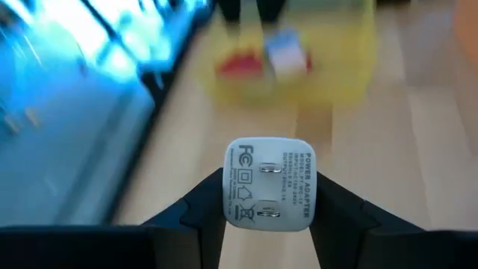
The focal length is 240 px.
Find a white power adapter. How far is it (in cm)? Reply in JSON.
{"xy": [269, 175], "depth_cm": 8.0}
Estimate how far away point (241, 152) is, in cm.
8.3
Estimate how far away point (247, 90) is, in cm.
35.9
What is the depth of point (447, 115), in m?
0.282
